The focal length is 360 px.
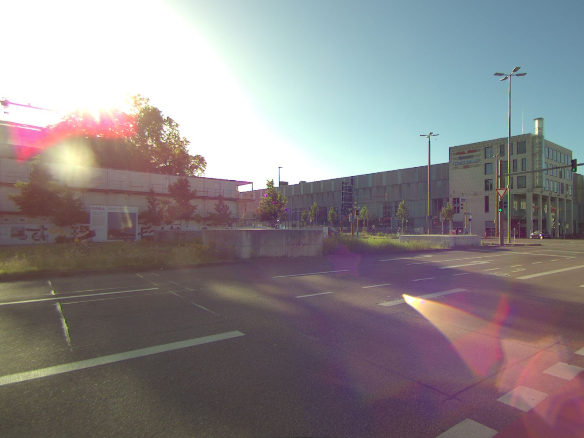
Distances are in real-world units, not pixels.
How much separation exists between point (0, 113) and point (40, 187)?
6051cm

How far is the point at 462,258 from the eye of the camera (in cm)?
1494

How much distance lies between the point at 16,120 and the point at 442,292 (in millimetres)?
85453

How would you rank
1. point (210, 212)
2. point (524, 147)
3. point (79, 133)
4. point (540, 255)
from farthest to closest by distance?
point (524, 147), point (79, 133), point (210, 212), point (540, 255)

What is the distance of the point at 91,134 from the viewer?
174 ft

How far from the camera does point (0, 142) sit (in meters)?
68.7

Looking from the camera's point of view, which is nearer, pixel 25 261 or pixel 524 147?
pixel 25 261

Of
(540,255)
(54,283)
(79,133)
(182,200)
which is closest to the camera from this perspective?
(54,283)

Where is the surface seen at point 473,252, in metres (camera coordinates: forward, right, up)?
(17.84, 9.21, -1.63)

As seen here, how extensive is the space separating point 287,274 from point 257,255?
3.75 m

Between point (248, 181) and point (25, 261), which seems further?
point (248, 181)

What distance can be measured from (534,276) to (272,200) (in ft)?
85.2

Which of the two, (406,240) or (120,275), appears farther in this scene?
(406,240)

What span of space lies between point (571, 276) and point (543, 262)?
145 inches

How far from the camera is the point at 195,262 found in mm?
11919

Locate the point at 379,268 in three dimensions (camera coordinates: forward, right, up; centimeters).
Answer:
(1159, 285, -154)

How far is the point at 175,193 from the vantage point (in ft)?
93.3

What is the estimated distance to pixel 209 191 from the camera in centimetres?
5218

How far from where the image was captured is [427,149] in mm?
51487

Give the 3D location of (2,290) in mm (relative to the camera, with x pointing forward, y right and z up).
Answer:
(7529, -5851, -1391)

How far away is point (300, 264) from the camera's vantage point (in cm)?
1233

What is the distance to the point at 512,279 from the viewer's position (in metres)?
9.63

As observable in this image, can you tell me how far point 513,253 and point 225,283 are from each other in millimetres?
15211
